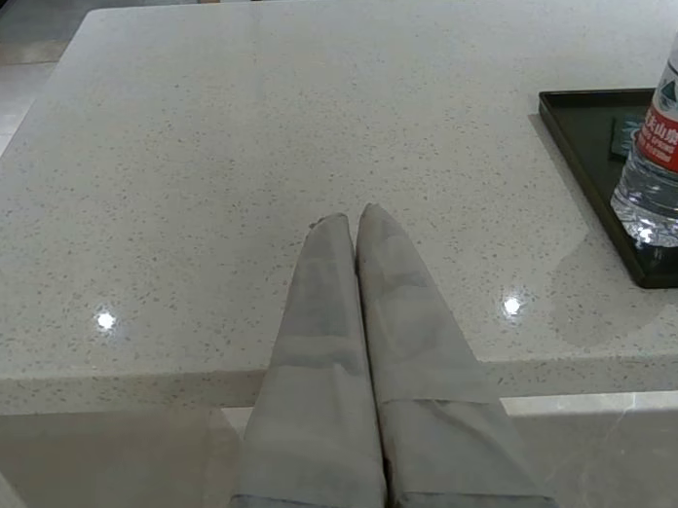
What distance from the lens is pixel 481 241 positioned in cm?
46.3

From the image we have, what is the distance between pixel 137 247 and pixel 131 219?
34 millimetres

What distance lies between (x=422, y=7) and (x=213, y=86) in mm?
312

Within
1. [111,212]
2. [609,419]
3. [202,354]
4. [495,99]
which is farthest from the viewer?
[609,419]

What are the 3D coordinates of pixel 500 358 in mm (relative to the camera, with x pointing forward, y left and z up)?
(382, -96, -63)

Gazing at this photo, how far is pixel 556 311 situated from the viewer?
412 mm

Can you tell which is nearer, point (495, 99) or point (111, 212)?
point (111, 212)

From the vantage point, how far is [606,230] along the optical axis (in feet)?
1.542

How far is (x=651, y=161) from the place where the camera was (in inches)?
16.71

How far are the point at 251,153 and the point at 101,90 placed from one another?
0.208m

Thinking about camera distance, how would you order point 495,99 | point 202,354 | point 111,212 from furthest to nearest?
point 495,99
point 111,212
point 202,354

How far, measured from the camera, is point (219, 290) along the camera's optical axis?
1.372 feet

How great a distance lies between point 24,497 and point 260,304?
0.850 ft

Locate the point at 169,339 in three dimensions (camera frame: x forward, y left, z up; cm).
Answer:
(38.5, 10.6, -5.4)

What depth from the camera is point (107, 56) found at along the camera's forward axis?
27.65 inches

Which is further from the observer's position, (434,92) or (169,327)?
(434,92)

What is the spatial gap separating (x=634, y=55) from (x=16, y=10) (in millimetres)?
3494

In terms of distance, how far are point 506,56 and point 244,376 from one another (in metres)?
0.490

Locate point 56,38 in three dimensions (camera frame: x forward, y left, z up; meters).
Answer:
(3.006, 1.390, 1.061)

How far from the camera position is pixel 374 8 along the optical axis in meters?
0.806

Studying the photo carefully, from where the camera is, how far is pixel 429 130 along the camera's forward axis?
1.901 ft

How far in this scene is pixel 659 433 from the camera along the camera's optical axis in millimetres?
1294

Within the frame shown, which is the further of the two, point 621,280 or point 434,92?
point 434,92
